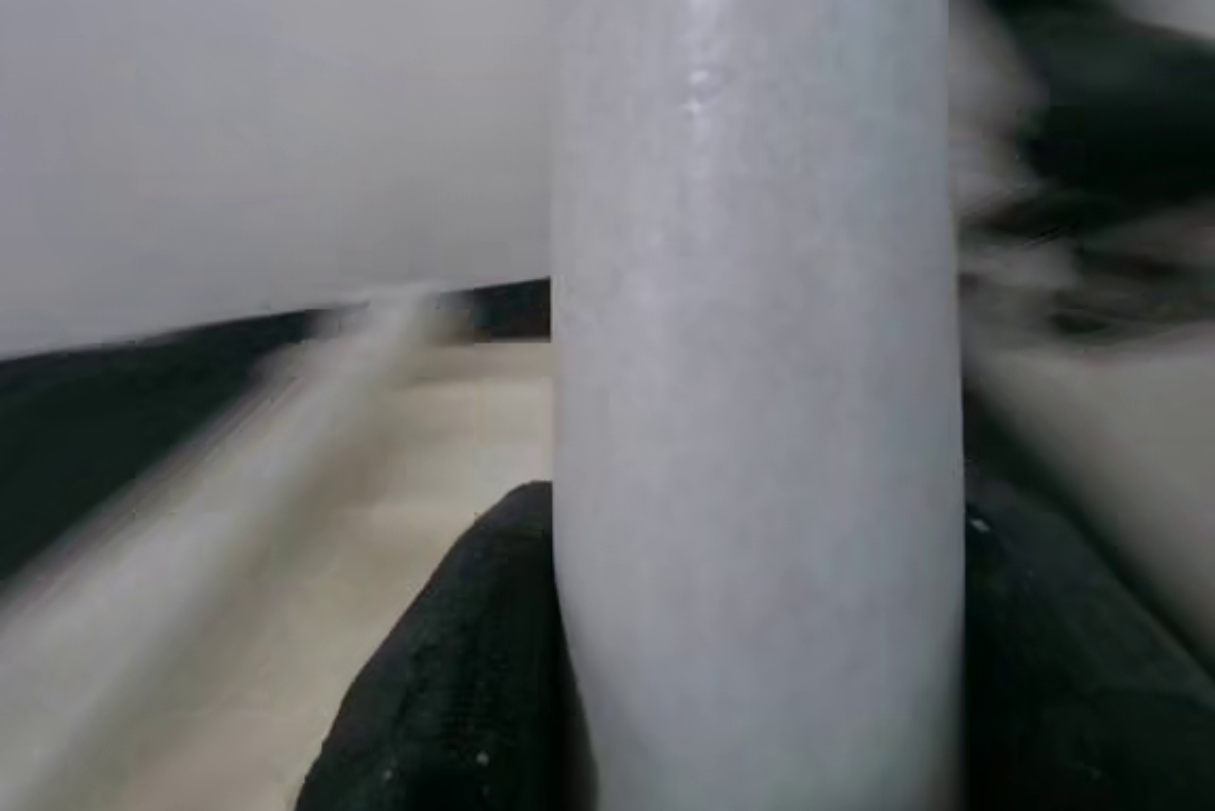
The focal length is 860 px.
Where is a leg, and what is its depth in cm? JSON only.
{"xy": [752, 411], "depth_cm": 6.0}
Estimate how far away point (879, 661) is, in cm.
6.1
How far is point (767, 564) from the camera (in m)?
0.060
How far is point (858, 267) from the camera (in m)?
0.062
